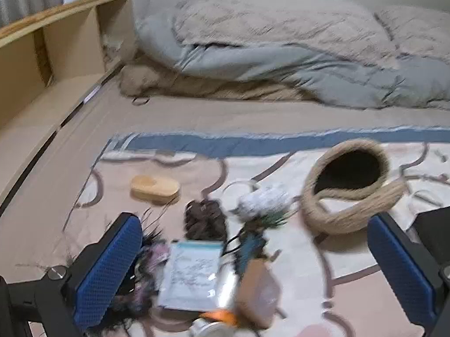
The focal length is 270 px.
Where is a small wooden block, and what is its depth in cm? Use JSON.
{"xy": [154, 187], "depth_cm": 41.5}
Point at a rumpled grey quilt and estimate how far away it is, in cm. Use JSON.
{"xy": [298, 53], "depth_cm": 70.3}
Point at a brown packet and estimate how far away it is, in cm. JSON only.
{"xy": [259, 291], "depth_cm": 25.8}
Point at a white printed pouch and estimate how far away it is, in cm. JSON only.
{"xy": [192, 276], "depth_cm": 27.5}
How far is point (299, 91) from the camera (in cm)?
74.8
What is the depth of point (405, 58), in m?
0.747
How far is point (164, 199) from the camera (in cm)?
40.8
